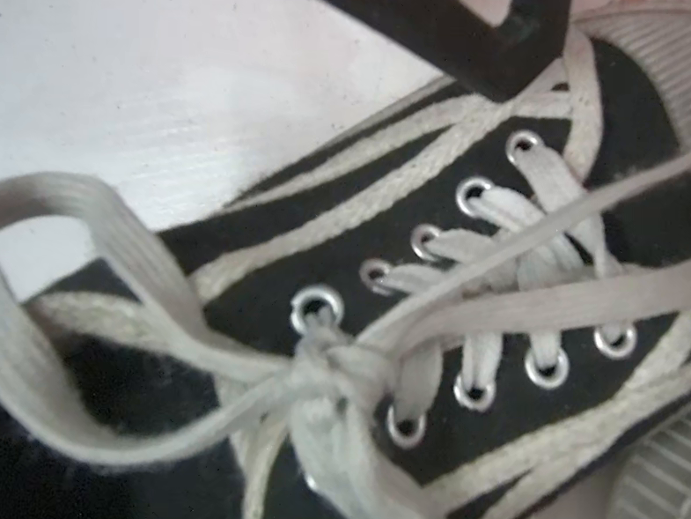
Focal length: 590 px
The distance between the lens and the white shoelace at pixel <396, 505> is nine centimetres.
Out of the point at <236, 103> and the point at <221, 392>, closest to the camera is the point at <221, 392>.
The estimated depth of the point at <479, 510> from the camera is ten centimetres.
